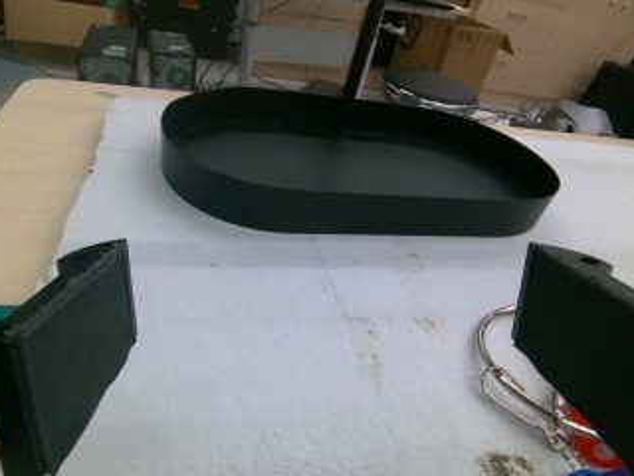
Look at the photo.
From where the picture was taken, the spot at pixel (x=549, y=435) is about 17.9 centimeters away.
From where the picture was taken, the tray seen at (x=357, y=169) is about 34.1 centimeters away.
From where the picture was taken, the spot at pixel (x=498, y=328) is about 23.0 centimeters away.
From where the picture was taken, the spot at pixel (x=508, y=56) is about 283.9 centimeters away.
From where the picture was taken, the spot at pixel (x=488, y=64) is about 224.4 centimeters away.
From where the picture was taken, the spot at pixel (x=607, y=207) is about 38.8 centimeters away.
